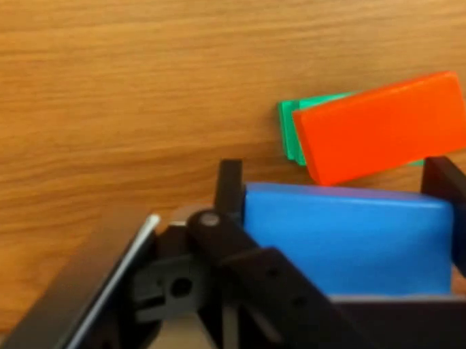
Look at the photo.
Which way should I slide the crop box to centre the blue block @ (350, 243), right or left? right
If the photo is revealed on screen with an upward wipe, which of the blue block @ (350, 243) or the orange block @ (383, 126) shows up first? the blue block
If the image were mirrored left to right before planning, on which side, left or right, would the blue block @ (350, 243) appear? left
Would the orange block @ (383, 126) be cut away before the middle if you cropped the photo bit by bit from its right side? yes
